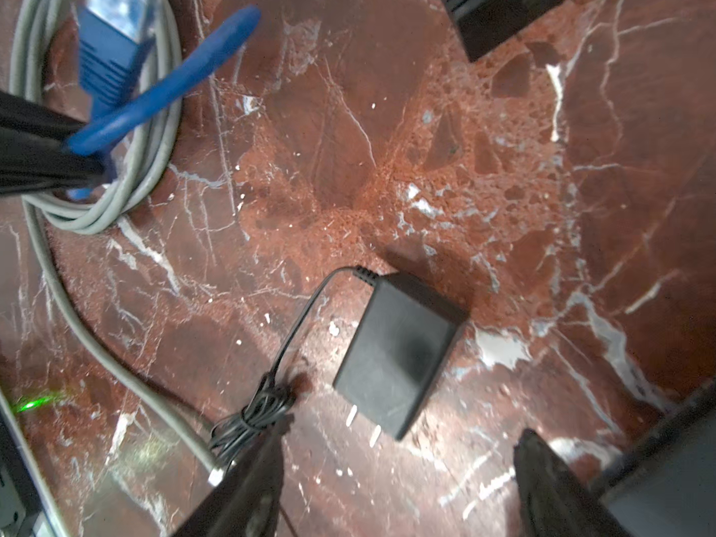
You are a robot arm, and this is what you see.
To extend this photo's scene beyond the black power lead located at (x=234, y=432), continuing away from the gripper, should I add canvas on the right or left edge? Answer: left
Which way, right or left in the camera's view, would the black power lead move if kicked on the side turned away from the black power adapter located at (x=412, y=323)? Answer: right
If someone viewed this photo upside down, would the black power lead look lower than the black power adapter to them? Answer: no
